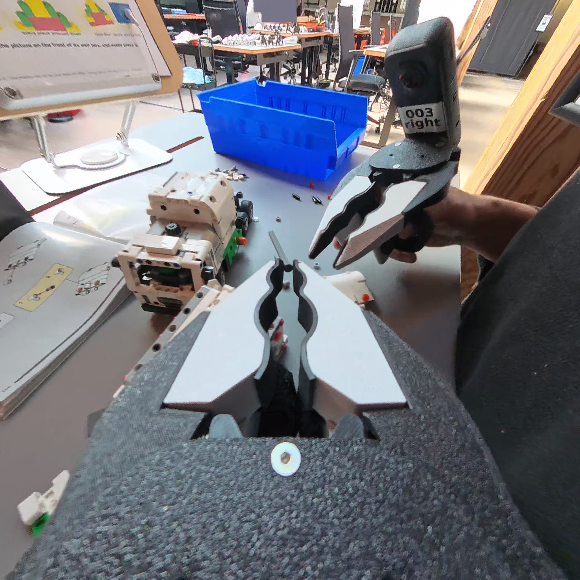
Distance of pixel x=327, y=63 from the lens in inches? Maybe 175.1 in.
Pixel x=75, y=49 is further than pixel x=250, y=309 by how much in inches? Pixel x=75, y=49 is farther by 9.4 in.
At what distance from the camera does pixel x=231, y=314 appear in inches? Around 3.7 in.
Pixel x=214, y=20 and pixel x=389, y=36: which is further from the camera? The more distant is pixel x=389, y=36.
